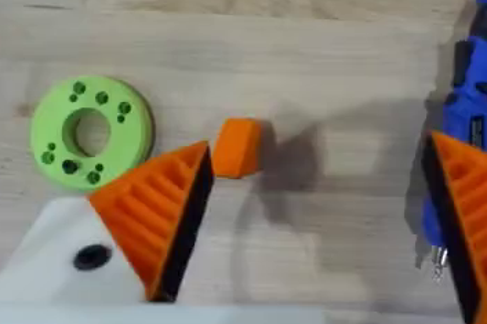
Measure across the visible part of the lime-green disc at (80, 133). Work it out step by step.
True size ≈ 9.3 cm
Edge pixels: (35, 160), (143, 98)
Size in the image = √((143 - 35)² + (160 - 98)²) = 125 px
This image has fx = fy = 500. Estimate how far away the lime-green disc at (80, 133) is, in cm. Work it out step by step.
Depth = focal length × true size / size in the image = 500 × 9.3 / 125 = 37.2 cm
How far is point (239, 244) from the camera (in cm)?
39.4
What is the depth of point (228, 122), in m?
0.360
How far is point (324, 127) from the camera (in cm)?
39.7
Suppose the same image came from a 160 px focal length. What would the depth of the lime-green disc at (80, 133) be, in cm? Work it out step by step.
Depth = focal length × true size / size in the image = 160 × 9.3 / 125 = 11.9 cm
